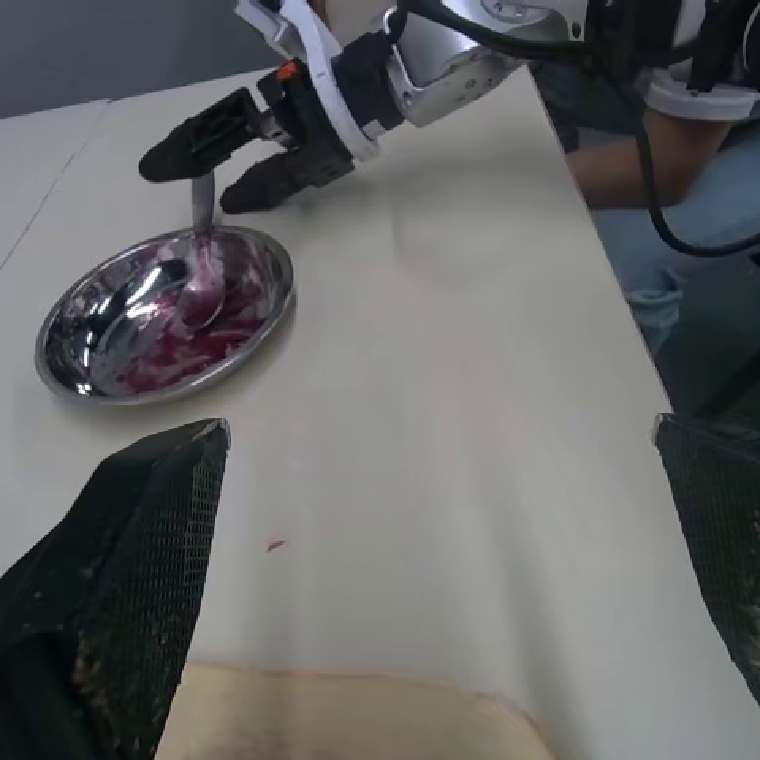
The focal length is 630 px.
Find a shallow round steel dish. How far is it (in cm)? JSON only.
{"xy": [116, 344], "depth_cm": 34.5}
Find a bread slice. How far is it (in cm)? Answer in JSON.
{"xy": [231, 713], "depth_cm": 19.8}
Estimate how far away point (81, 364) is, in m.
0.328
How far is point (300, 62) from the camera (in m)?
0.331
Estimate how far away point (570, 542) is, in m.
0.224
